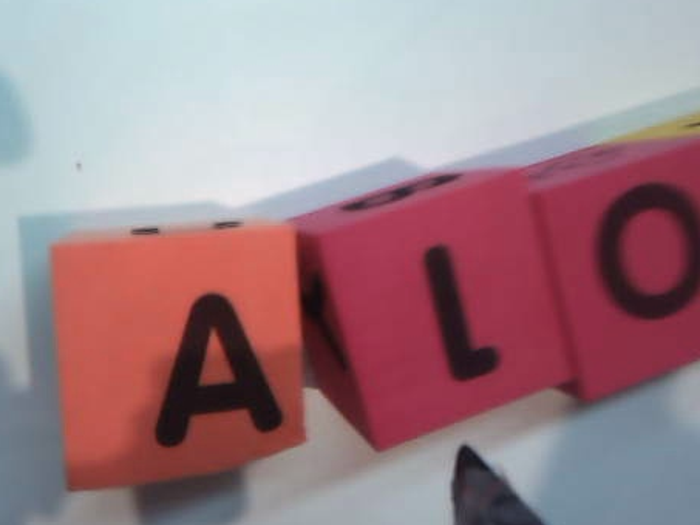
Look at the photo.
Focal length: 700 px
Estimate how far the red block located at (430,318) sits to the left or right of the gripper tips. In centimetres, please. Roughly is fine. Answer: Something like 4 cm right.
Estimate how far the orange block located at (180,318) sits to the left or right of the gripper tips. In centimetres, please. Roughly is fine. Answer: Something like 1 cm left.
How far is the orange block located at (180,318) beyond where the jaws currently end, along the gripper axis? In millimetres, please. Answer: 52 mm in the pointing direction.
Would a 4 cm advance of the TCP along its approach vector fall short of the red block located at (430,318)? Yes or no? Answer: yes
